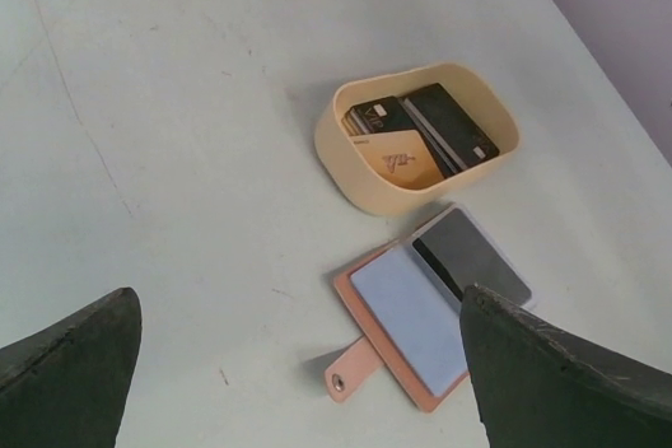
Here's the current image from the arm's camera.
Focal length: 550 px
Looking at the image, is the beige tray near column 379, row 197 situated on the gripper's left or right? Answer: right
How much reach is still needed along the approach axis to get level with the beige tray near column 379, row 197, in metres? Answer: 0.185
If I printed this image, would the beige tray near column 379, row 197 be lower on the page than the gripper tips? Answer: no
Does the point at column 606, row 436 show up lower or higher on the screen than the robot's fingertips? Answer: lower
